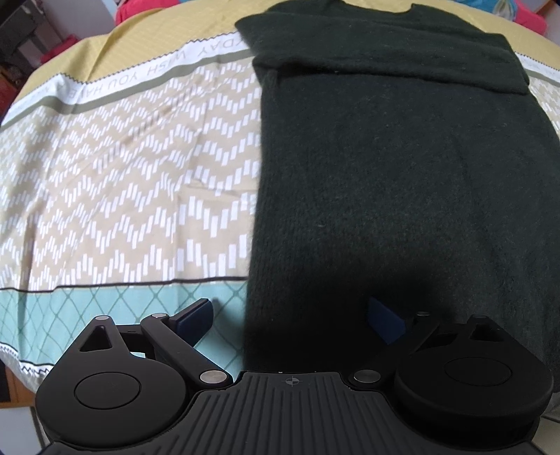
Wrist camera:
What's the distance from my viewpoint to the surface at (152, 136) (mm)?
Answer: 241 mm
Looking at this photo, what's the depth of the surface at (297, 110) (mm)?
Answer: 213 mm
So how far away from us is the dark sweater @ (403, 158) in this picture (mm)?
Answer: 186 mm
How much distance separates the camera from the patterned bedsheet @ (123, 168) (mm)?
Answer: 229 mm
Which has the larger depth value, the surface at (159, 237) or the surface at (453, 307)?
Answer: the surface at (159, 237)
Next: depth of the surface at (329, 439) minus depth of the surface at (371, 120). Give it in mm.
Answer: -163 mm
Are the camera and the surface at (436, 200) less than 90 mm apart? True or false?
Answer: false
